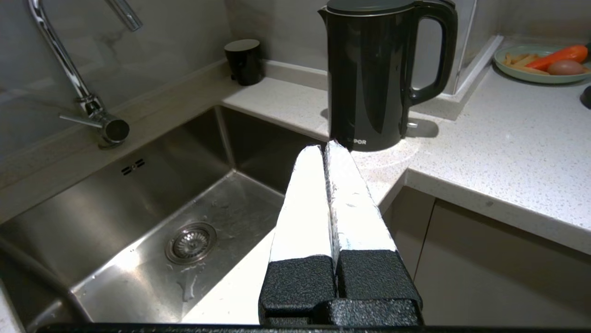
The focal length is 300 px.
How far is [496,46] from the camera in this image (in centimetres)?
74.9

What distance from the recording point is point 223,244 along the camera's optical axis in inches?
26.66

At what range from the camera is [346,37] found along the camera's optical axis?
427mm

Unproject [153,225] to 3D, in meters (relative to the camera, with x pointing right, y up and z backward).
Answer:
(-0.343, -0.132, -0.715)

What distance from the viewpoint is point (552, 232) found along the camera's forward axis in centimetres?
39.9

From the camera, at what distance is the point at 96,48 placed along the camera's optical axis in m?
0.602

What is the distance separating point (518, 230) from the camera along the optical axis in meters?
0.449

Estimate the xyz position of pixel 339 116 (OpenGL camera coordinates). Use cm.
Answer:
(7.4, 9.2, -51.7)

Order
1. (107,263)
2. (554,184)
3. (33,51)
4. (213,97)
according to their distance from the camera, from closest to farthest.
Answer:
(554,184) → (33,51) → (107,263) → (213,97)

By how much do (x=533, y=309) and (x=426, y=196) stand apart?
0.271m

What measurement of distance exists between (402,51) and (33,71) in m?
0.640

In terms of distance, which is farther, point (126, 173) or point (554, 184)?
point (126, 173)

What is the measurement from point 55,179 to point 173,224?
260 millimetres

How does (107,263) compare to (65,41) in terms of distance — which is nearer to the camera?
(65,41)

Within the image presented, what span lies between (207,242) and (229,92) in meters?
0.381

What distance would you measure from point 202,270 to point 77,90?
0.422 metres

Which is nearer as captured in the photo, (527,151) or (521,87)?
(527,151)

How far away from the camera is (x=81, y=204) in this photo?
0.572 meters

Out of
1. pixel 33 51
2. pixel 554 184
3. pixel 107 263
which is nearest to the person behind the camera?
pixel 554 184

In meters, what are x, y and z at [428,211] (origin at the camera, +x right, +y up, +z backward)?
(0.238, -0.075, -0.540)

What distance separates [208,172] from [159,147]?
163 mm

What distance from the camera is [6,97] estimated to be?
52.6 centimetres

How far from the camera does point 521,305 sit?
0.527 meters
